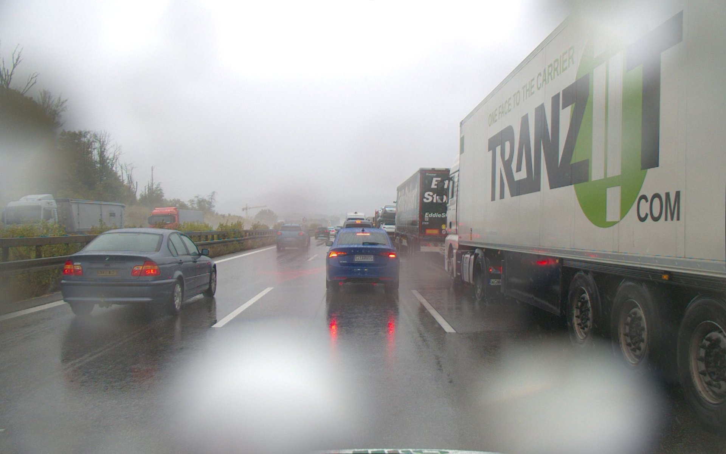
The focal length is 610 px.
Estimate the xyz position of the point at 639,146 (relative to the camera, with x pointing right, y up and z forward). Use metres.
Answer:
(2.53, 0.68, 5.73)

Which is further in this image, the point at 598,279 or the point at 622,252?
the point at 598,279

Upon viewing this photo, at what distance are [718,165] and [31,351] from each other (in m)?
9.03

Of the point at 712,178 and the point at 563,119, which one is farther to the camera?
the point at 563,119

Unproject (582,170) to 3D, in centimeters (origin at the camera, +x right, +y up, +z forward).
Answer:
(247, 59, 706)

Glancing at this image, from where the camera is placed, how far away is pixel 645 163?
5.64 m

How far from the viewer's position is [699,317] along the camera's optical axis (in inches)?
168

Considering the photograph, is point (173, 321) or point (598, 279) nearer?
point (598, 279)

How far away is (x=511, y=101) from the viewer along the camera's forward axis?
10.3 meters

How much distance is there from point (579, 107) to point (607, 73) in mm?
746

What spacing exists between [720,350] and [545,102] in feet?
15.7

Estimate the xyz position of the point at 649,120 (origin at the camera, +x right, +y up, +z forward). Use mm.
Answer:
(2520, 879, 5492)

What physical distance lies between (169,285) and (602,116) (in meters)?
6.57

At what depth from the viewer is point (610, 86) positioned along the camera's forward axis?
6.38m

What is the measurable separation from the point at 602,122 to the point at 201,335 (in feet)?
19.1

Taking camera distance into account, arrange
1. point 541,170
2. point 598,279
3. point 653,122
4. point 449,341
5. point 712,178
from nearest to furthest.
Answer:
1. point 712,178
2. point 653,122
3. point 598,279
4. point 541,170
5. point 449,341

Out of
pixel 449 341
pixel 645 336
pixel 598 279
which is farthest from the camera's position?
pixel 449 341

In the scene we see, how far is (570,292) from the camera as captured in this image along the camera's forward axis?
22.6ft

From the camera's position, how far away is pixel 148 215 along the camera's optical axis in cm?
934

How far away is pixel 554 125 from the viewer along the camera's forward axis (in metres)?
8.12

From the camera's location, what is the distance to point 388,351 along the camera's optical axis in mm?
13531

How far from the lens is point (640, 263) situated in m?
5.64

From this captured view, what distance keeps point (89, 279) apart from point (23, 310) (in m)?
2.27
